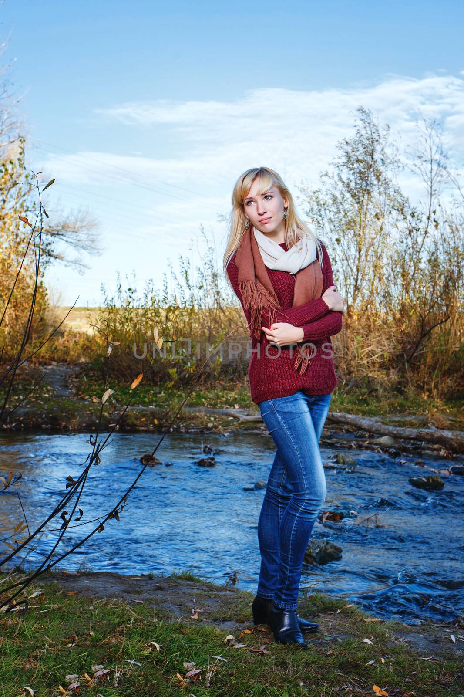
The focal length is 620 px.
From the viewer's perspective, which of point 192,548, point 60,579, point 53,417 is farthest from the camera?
point 53,417

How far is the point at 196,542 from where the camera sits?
15.0 feet

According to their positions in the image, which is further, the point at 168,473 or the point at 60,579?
the point at 168,473

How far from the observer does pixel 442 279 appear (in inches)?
431

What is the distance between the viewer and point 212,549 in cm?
445

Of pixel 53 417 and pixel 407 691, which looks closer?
pixel 407 691

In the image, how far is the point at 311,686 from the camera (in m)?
2.41

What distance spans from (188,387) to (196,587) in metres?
7.51

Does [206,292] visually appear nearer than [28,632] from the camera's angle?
No

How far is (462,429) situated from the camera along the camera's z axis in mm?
8648

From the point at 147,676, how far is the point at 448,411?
316 inches

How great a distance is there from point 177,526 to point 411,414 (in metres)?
5.58

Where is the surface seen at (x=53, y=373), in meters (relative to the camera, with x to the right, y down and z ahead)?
(-3.68, 0.52, 12.84)

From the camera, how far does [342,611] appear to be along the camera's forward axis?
3277 mm

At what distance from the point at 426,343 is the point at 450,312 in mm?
672

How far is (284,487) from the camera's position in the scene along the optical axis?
8.96 feet

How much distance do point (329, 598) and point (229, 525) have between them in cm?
154

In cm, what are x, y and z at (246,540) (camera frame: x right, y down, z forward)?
(11, 142, 463)

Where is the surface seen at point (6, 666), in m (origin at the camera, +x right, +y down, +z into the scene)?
(-0.86, 1.21, 2.38)

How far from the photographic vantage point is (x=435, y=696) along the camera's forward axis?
2.47m

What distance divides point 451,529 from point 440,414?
417 centimetres

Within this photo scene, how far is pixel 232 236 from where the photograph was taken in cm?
285

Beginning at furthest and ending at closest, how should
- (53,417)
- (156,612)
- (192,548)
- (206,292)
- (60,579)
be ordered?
(206,292), (53,417), (192,548), (60,579), (156,612)
